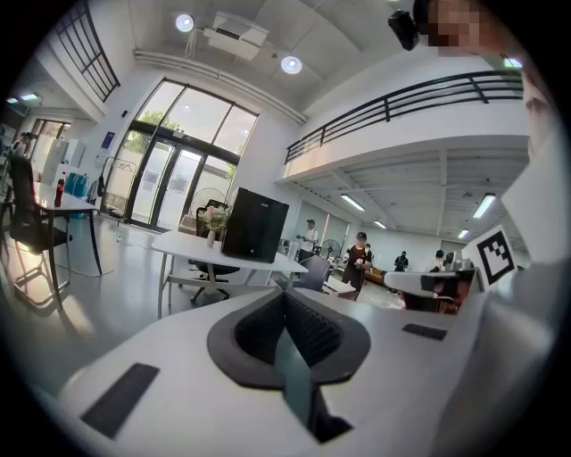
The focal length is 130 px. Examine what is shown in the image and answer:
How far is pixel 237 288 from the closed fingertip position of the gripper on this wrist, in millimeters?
1225

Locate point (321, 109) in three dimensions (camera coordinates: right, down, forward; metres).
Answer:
(1.179, -3.608, 3.424)

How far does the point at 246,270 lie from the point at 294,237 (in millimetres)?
2444

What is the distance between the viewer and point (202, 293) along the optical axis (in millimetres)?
1503

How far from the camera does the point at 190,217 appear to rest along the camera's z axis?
288.5cm

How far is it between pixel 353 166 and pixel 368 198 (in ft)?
5.144

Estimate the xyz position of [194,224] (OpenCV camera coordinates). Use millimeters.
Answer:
(-2117, 32, 2845)

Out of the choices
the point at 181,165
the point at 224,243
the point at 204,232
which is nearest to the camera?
the point at 224,243

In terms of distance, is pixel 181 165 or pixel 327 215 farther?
pixel 327 215

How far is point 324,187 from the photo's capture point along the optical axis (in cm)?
412.8

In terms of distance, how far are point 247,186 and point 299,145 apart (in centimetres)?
209.5

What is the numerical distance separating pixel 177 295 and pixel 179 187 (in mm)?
2970

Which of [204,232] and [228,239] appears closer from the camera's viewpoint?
[228,239]

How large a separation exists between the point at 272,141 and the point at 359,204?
339.4 cm

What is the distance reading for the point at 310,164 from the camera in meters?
2.742

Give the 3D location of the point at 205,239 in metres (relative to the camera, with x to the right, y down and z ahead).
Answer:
(-0.749, 0.158, 1.169)

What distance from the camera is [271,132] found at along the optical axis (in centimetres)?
400.1

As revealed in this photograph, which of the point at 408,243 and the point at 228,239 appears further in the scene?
the point at 408,243

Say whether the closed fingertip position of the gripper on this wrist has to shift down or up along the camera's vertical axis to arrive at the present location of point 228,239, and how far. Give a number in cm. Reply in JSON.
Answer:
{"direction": "down", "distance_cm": 5.9}

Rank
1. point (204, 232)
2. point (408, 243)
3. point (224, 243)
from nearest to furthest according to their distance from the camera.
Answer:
point (224, 243) → point (204, 232) → point (408, 243)

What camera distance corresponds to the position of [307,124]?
3.946 metres

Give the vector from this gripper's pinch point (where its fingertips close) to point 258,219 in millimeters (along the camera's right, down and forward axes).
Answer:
(-195, -82, 843)

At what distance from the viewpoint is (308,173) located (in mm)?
2930

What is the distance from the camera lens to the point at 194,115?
2.864 meters

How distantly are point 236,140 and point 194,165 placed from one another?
4.900 ft

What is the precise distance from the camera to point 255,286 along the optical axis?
1.206 m

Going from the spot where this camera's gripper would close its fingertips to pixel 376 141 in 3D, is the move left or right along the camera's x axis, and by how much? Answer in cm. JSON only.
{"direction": "right", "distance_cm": 131.6}
